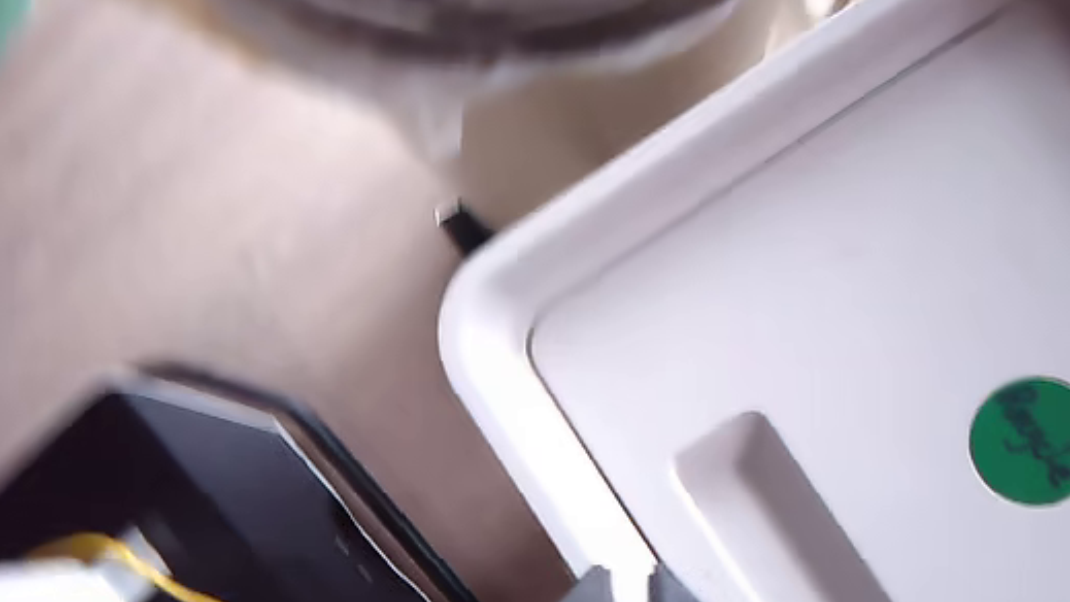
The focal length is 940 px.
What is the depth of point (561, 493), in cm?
24.4
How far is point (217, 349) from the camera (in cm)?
96.1
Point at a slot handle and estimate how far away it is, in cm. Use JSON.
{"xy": [807, 559], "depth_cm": 26.1}
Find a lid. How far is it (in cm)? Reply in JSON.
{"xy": [848, 291], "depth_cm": 25.9}
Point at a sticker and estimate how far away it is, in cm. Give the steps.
Location: (1035, 440)
Endpoints: (1037, 378), (1037, 506)
Size in the image = 506 − 378 = 128 px
True size ≈ 3.5 cm
Distance = focal length × true size ÷ size in the image = 940 × 3.5 ÷ 128 = 25.7 cm
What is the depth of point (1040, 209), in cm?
25.7
